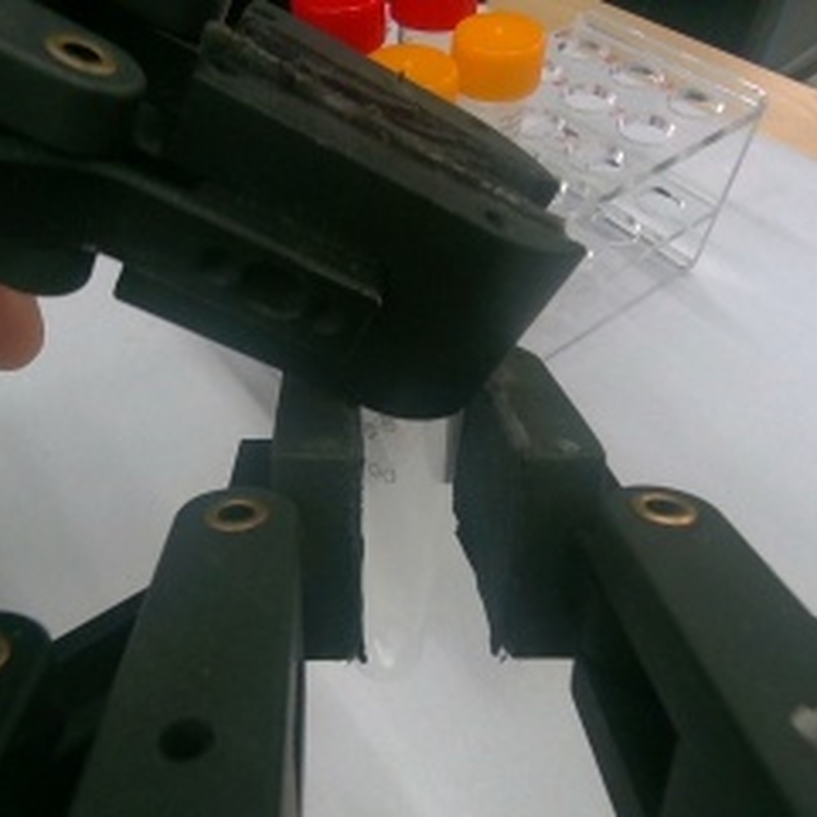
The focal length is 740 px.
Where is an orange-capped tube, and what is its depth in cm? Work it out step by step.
Pixel: (502, 35)
Endpoints: (454, 56), (542, 56)
Apparent span = 542 − 454 = 88 px
Physical span ≈ 1.9 cm
Distance = focal length × physical span ÷ apparent span = 740 × 1.9 ÷ 88 = 16.0 cm
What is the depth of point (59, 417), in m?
0.25
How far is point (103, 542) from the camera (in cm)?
22.1
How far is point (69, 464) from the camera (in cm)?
23.9
